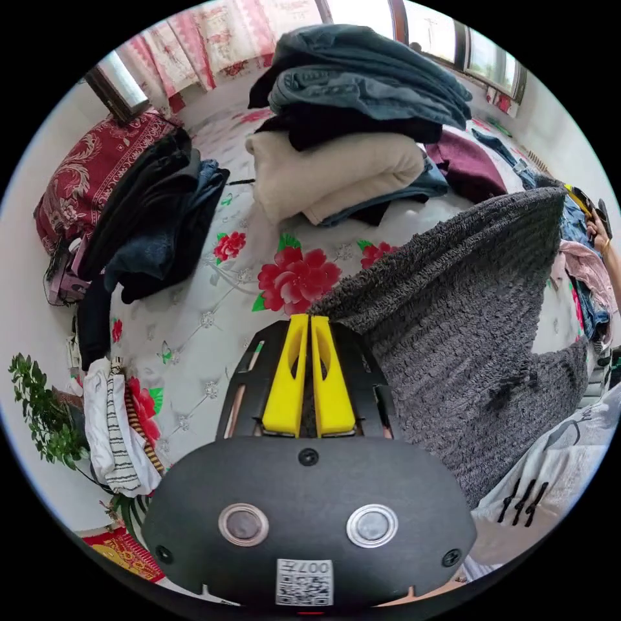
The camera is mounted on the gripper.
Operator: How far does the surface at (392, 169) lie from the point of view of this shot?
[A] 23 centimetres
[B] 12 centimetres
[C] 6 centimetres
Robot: [A] 23 centimetres
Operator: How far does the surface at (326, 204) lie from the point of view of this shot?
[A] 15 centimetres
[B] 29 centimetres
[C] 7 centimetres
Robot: [B] 29 centimetres
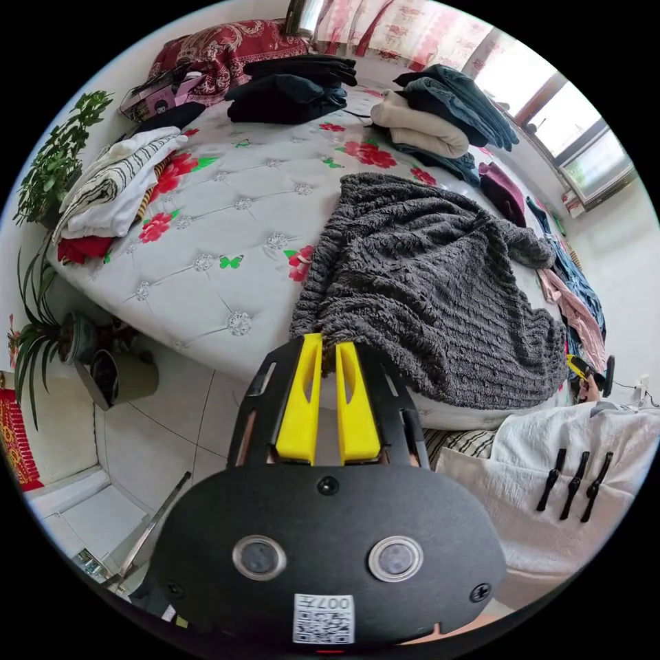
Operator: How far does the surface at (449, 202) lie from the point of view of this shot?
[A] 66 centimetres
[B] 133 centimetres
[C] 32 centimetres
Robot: [C] 32 centimetres
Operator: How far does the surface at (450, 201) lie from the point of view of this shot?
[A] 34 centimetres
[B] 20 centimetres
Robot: [A] 34 centimetres
